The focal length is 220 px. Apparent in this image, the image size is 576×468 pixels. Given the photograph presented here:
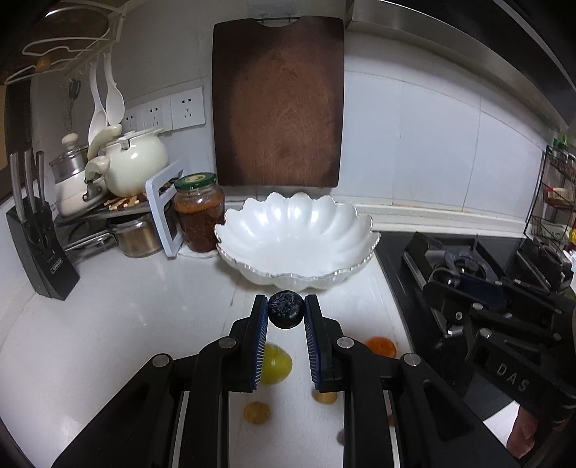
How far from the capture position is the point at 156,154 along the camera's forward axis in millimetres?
367

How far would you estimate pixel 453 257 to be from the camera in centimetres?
31.7

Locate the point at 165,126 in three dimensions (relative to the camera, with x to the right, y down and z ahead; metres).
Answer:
(-0.282, -0.276, 0.411)

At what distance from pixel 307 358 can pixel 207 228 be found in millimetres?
283

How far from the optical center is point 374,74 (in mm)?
336

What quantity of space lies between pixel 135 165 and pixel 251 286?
0.320 meters

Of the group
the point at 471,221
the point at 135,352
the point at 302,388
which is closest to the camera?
the point at 302,388

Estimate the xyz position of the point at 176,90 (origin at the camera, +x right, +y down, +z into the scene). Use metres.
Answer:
(-0.248, -0.351, 0.367)

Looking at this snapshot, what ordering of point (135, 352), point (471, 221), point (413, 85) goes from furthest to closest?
point (471, 221) → point (413, 85) → point (135, 352)

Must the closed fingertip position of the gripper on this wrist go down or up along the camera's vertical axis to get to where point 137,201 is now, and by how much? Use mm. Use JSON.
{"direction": "up", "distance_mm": 117}

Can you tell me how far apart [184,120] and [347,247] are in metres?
0.450

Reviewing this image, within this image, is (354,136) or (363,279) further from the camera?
(354,136)

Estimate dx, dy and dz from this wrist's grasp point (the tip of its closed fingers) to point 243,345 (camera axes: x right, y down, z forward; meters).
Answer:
(-0.016, 0.005, -0.051)

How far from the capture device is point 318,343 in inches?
3.12

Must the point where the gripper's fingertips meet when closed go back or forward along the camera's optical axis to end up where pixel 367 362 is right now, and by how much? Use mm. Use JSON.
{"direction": "back", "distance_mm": 65}

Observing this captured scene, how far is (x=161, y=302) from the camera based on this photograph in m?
0.315

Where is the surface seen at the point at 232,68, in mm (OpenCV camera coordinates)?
(-105, -350, 328)

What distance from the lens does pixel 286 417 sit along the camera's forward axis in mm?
180

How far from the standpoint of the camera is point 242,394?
0.666ft

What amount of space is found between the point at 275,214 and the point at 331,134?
210 millimetres

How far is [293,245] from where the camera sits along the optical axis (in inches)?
17.03

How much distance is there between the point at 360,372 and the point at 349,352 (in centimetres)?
1.1

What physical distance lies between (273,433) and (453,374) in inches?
9.09

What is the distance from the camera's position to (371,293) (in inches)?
12.92

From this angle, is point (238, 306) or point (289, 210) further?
point (289, 210)

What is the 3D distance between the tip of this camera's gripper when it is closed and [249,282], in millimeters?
236

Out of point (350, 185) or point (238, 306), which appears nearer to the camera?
point (238, 306)
